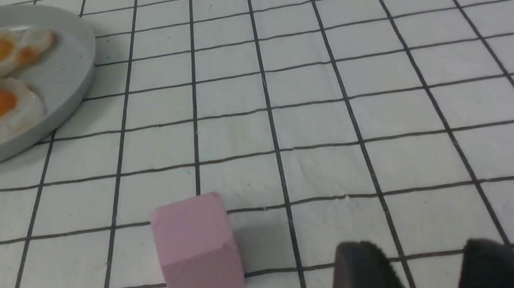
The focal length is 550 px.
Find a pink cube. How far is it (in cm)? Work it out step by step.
Pixel: (198, 254)
Edge pixels: (159, 260), (234, 238)
Size in the image = sqrt((234 - 159)^2 + (260 - 238)^2) = 78 px
True size: about 3.4 cm
Distance from the camera = focal length * true size / size in the image = 550 * 3.4 / 78 = 24.0 cm
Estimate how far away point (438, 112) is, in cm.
32.3
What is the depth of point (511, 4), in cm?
38.4
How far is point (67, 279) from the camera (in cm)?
28.4
